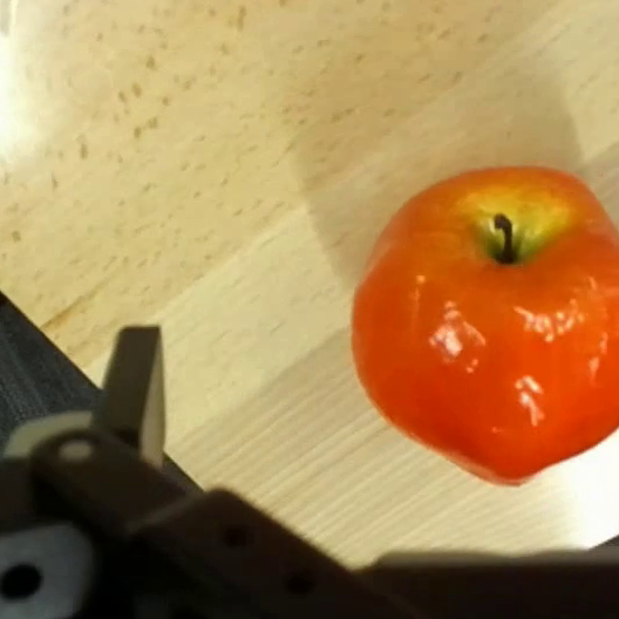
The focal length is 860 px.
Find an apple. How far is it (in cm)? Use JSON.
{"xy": [508, 306], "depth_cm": 19.7}
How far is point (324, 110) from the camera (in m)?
0.247
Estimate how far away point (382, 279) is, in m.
0.207
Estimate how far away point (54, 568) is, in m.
0.114
